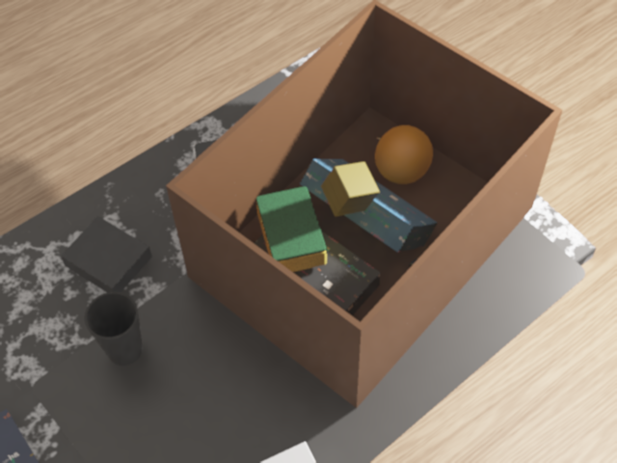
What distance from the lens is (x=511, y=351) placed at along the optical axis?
200.3 cm

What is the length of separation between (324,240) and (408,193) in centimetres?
16.5

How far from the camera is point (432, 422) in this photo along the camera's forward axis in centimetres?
192.6

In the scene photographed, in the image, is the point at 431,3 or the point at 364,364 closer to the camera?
the point at 364,364

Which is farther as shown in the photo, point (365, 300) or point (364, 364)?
point (365, 300)

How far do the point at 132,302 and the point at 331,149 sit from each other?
16.04 inches

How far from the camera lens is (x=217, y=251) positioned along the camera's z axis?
124.7 cm

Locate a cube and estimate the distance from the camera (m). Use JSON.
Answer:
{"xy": [349, 188], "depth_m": 1.295}

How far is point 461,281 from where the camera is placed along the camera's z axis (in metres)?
1.355

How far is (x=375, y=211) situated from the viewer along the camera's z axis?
1.344 metres

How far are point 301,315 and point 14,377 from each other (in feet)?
1.328

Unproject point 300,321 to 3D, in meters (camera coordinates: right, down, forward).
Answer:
(-0.010, 0.108, 1.217)

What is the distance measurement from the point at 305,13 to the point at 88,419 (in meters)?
1.465

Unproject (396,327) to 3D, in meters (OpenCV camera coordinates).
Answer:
(0.106, 0.116, 1.221)

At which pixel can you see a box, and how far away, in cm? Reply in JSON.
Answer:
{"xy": [106, 256], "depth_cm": 138.7}

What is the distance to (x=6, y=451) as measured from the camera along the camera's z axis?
125.7 cm

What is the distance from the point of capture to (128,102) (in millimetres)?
2359

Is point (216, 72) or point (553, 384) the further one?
point (216, 72)

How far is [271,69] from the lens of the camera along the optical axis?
240.5 centimetres
